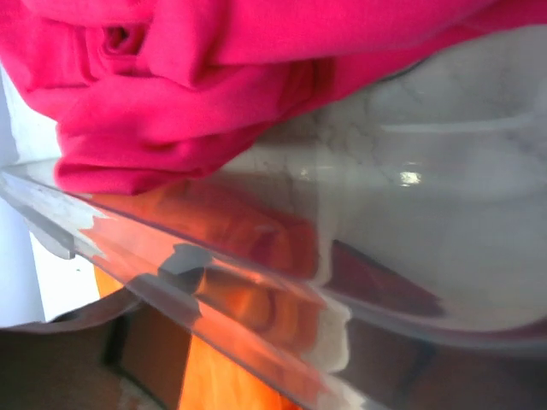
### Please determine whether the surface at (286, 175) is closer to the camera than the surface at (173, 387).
no

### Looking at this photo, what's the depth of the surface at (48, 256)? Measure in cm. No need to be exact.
57 cm

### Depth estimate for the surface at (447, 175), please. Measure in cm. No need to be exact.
11 cm

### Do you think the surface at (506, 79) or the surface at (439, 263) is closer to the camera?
the surface at (506, 79)

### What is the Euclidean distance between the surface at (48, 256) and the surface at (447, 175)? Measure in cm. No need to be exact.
64 cm

